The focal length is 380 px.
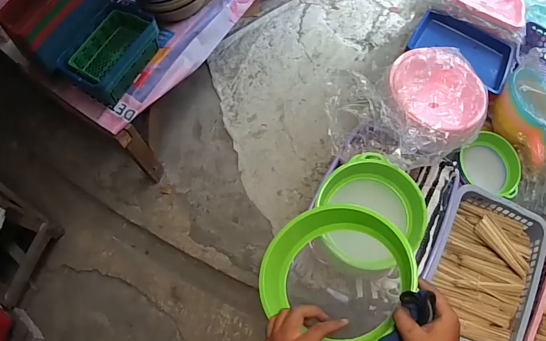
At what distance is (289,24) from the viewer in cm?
185.3

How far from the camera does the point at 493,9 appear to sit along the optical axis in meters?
1.07

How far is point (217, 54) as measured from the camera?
180.4cm

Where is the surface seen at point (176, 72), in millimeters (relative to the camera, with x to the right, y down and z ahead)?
(-368, -354, 1345)

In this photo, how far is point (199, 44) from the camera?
53.78 inches

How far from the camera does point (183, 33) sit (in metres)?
1.32

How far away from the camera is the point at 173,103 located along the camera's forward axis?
1.65 meters

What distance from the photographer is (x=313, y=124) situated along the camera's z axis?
1.62 metres

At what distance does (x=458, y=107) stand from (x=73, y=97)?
1265 millimetres

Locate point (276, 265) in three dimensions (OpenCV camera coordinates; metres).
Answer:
(0.003, 0.139, 0.547)

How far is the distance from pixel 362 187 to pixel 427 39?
736 mm

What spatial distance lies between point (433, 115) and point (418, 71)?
0.16 metres

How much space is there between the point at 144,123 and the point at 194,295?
0.67m

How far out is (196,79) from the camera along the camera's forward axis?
1.69 metres

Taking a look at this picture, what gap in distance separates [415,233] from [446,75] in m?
0.41

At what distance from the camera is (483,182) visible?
1044 mm

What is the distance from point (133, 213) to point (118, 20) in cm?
77.6

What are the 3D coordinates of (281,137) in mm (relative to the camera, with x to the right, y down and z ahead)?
(38, -142, 1617)
